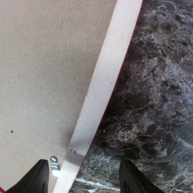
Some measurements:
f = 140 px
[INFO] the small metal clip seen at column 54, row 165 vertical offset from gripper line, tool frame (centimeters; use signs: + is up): -2.9
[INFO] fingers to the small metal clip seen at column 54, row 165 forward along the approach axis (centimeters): 2.0
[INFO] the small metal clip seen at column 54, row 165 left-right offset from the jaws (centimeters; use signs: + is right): -3.0
